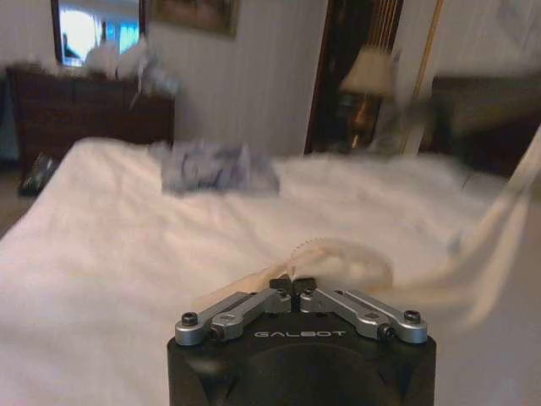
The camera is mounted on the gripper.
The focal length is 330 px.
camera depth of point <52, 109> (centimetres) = 252
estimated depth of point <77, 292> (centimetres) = 50
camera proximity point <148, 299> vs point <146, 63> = point <148, 299>
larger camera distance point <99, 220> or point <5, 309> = point <99, 220>
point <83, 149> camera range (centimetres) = 132
